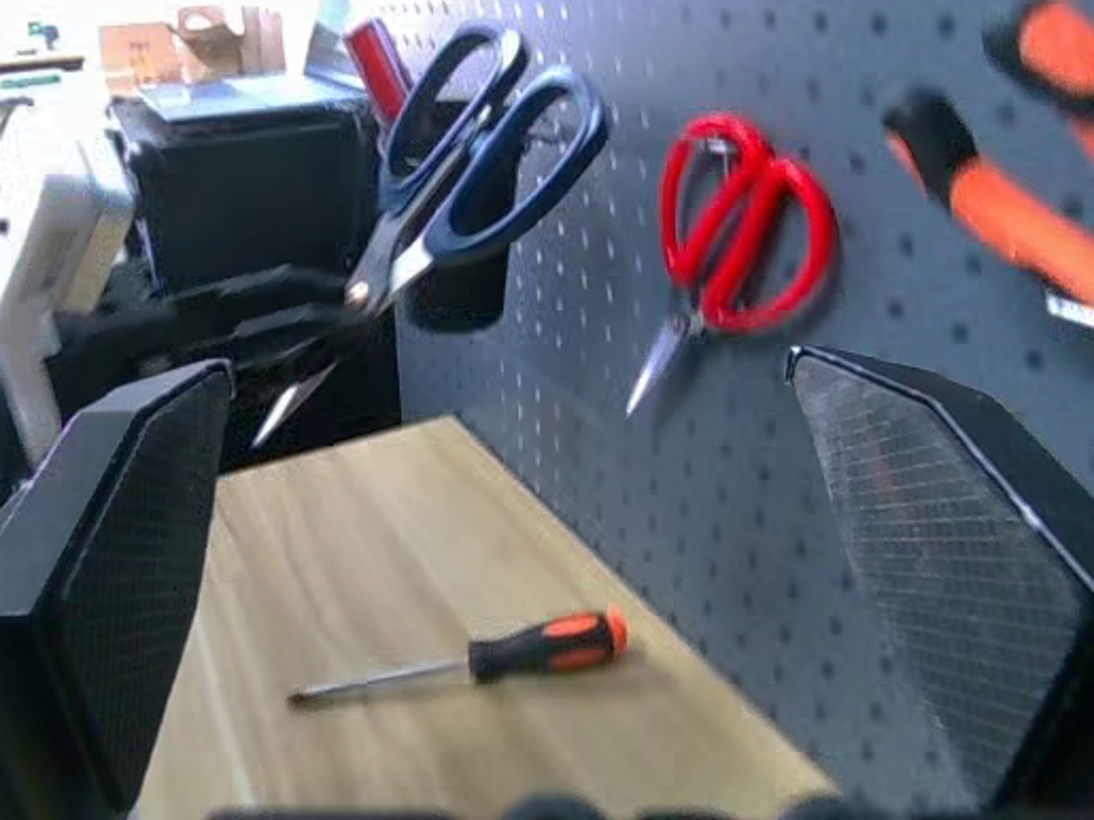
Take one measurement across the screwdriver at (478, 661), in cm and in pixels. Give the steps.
Actual size ≈ 18.2 cm
Edges: (289, 699), (626, 632)
Size in pixels = sqrt((626 - 289)^2 + (699 - 632)^2) = 344 px
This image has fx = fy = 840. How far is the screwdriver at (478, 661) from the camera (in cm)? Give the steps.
Depth = focal length * actual size / size in pixels = 840 * 18.2 / 344 = 44.4 cm
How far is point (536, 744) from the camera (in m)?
0.39
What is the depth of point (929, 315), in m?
0.29
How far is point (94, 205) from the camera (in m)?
0.23
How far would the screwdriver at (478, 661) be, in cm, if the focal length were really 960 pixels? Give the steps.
Depth = focal length * actual size / size in pixels = 960 * 18.2 / 344 = 50.8 cm
